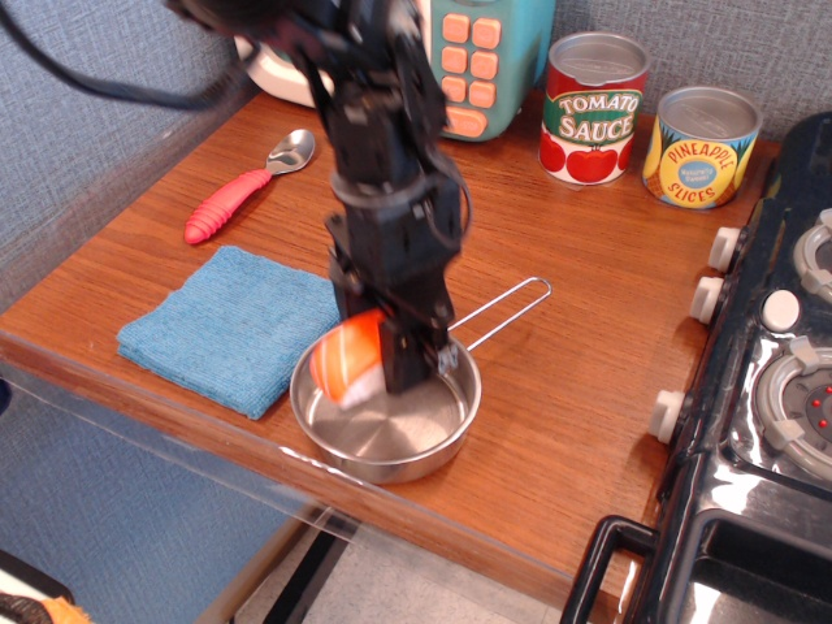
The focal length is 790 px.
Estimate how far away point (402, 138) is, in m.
0.320
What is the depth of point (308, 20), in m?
0.248
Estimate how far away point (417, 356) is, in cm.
37.7
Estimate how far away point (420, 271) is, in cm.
35.6
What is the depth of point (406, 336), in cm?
35.1
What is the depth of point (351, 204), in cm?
32.5
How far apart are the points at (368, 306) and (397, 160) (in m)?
0.102
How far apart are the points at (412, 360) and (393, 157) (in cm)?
10.4
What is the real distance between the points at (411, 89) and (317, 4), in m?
0.059
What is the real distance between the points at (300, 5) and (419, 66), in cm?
8.3
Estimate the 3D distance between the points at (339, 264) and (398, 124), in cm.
9.6
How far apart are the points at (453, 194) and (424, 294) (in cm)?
4.6
